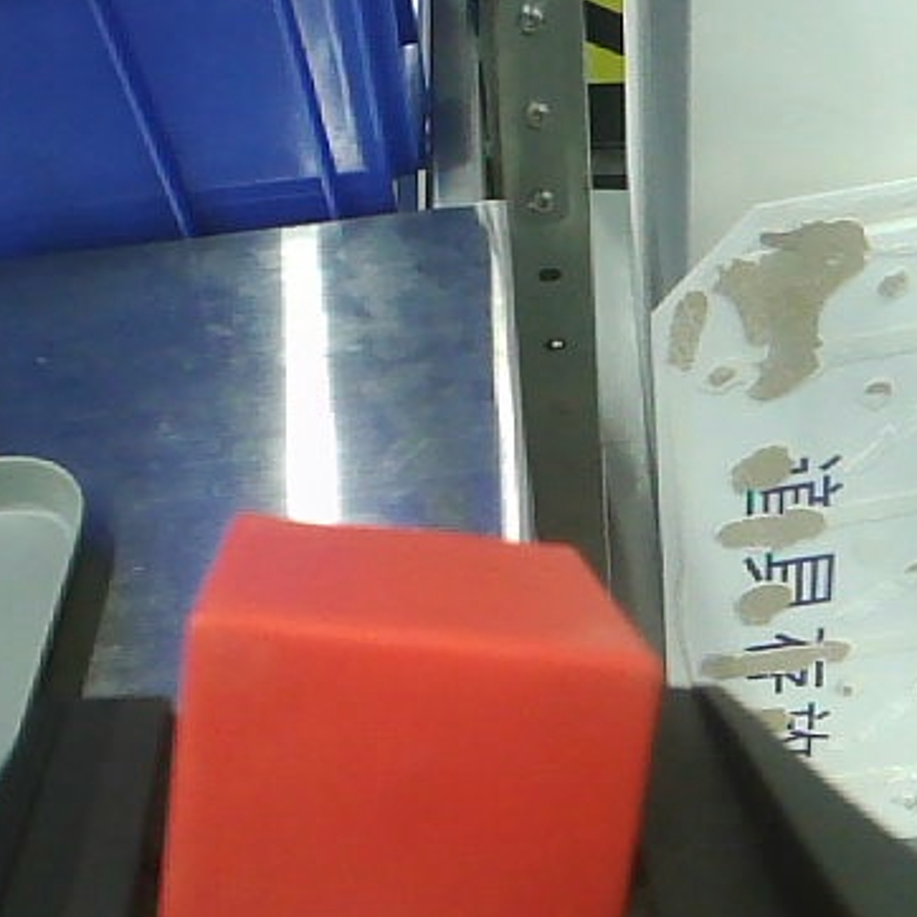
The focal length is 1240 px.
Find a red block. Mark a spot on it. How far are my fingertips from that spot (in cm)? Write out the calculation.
Where the fingertips would meet: pixel (373, 741), depth ≈ 12.0 cm
Red block: pixel (419, 708), depth ≈ 8.9 cm
Ahead = object depth - fingertip depth = 8.9 - 12.0 = -3.1 cm
Right of the fingertips ≈ 0.3 cm
Down from the fingertips ≈ -1.0 cm
Distance = √(ahead² + right² + down²) = √((-3.1)² + 0.3² + (-1.0)²) = 3.3 cm
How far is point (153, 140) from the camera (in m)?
0.52
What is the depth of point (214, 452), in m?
0.43
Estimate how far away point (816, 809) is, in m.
0.09
